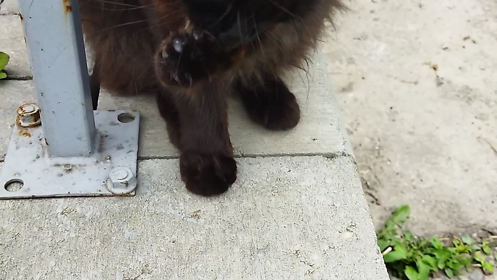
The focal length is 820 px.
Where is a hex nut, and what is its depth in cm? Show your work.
Pixel: (121, 181)
Edge pixels: (106, 184), (136, 178)
Apparent size = √((136 - 106)² + (184 - 178)²) = 31 px
True size ≈ 2.1 cm
Depth = focal length × true size / apparent size = 820 × 2.1 / 31 = 55.5 cm
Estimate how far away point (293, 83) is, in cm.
67.5
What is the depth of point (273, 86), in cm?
63.5
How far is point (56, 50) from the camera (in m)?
0.53
